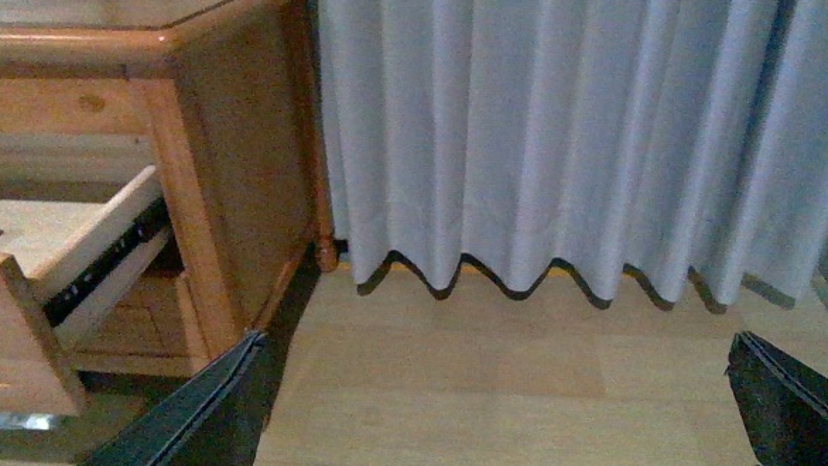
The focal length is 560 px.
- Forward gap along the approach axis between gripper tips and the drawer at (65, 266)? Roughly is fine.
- 27 cm
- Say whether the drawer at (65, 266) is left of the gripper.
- yes
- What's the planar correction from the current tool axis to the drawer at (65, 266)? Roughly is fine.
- left by 30 cm, down by 17 cm
